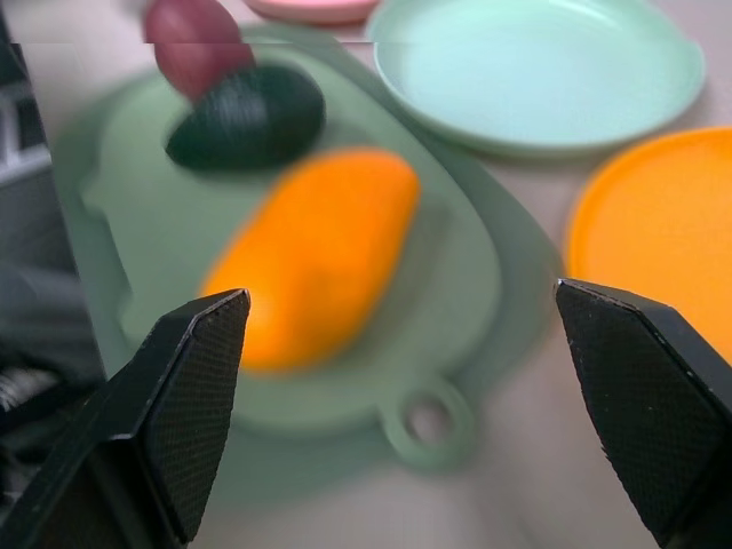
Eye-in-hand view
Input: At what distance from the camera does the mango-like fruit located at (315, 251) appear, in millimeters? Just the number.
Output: 163
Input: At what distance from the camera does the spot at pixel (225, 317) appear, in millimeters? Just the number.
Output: 87
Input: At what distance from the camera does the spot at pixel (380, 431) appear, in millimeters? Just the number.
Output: 171
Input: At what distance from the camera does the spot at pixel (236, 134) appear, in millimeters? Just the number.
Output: 224
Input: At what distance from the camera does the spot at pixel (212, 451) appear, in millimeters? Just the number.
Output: 76
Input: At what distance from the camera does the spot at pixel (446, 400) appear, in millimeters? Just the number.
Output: 175
